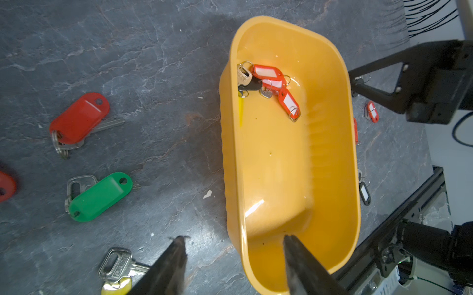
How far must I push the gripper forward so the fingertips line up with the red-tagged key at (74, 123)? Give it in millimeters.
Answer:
71
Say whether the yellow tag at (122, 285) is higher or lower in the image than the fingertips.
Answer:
lower
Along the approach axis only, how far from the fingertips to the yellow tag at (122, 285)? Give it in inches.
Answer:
0.7
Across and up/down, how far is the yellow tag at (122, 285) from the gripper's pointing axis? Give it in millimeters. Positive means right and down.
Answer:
(-102, 82)
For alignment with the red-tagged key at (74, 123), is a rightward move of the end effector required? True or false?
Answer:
false
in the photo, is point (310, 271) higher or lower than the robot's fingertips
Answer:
lower
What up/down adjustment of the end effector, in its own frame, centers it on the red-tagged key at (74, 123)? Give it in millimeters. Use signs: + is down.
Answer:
-43
